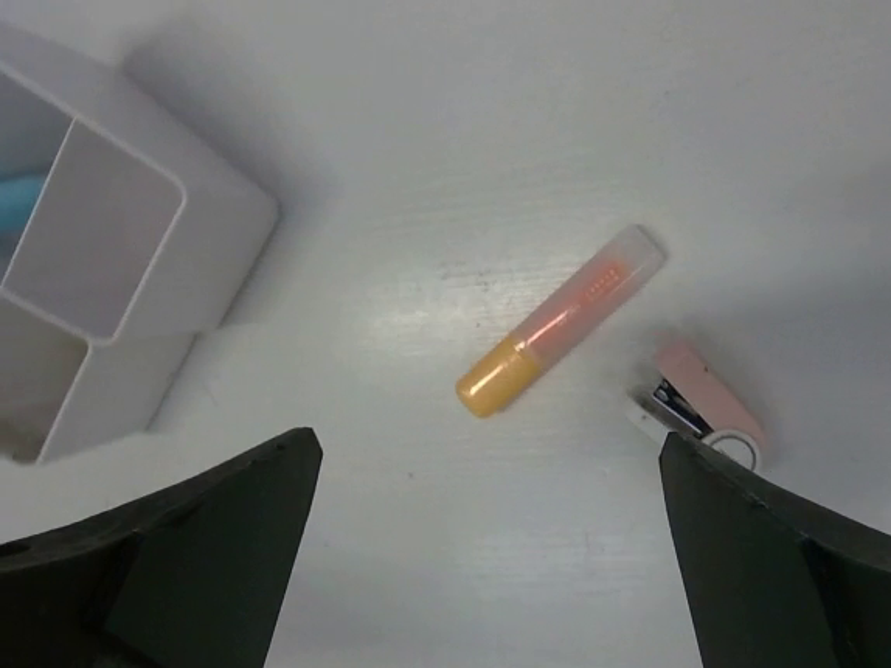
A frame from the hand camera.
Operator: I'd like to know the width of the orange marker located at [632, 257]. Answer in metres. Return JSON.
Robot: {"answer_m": 0.024}
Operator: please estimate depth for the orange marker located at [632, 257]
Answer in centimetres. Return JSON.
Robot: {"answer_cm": 27.8}
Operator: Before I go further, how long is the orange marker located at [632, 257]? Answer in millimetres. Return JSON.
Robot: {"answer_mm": 118}
